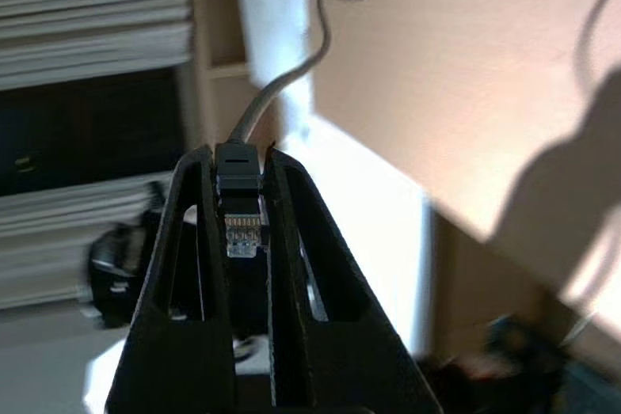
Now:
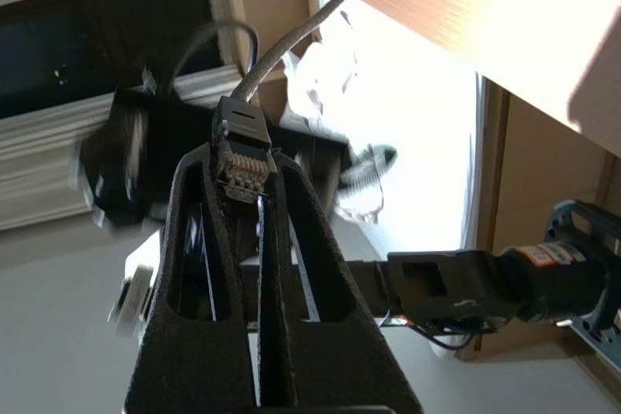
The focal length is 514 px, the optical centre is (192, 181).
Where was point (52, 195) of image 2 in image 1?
[10, 283]
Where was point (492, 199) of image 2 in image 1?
[441, 313]
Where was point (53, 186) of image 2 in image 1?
[11, 273]
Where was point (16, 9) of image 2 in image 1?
out of view
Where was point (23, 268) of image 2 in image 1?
out of view
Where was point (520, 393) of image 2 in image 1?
out of view
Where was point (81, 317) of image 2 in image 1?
out of view
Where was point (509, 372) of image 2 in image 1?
out of view
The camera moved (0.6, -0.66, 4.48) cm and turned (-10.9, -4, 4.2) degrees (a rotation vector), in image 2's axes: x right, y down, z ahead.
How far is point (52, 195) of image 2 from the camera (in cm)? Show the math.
Same point in image 1: (10, 283)
Lens distortion: small
With the camera's turn undone = (10, 283) rotated by (10.9, 4, -4.2) degrees = (57, 194)
Parallax in x = 57 - 52 = 5 px, too small to triangulate
Depth ≈ 303.0 cm
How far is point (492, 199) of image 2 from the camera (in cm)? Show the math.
Same point in image 1: (441, 313)
Lens distortion: small
With the camera's turn undone = (441, 313) rotated by (10.9, 4, -4.2) degrees = (485, 196)
Parallax in x = 485 - 492 = -7 px, too small to triangulate
Depth ≈ 142.2 cm
